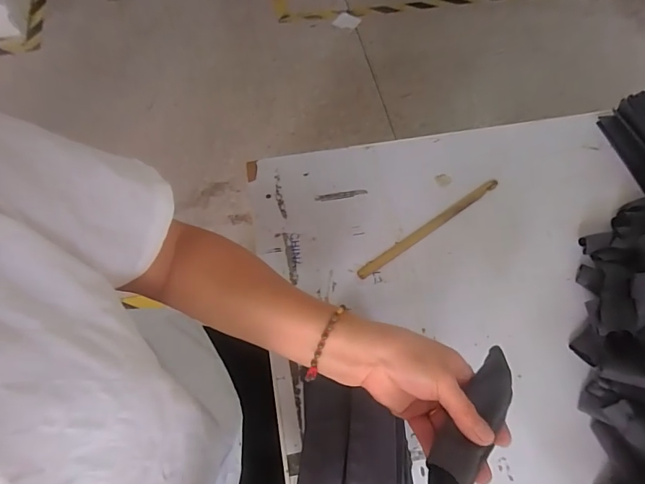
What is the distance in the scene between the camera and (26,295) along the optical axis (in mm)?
227

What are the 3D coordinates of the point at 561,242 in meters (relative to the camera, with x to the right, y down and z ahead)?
(0.346, 0.000, 0.600)

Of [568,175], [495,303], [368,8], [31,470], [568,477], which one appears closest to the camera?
[31,470]

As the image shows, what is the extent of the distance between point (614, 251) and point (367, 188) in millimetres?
355

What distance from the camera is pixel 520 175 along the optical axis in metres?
0.648

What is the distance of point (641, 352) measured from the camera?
468 millimetres

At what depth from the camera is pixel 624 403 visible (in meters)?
0.461

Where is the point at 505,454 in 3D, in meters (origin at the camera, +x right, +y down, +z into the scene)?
(0.212, 0.245, 0.478)

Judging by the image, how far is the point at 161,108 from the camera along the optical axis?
195.2 cm

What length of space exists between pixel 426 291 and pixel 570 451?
244 mm

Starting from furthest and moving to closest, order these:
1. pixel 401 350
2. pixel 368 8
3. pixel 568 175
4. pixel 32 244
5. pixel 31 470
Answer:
pixel 368 8
pixel 568 175
pixel 401 350
pixel 32 244
pixel 31 470

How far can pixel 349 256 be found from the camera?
23.10 inches

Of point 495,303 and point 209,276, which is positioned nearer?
point 209,276

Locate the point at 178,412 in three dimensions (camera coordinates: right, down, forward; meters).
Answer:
(-0.107, 0.126, 0.306)

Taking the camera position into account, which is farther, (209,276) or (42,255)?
(209,276)

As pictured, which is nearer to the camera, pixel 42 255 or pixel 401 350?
pixel 42 255

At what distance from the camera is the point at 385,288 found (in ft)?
1.877

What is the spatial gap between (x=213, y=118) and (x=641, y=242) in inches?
67.15

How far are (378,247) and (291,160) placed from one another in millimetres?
200

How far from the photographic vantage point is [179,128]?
6.180ft

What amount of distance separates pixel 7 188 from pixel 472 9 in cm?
240.2

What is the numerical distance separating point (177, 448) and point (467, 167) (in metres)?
0.558

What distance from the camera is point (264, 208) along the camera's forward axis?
62.4 centimetres
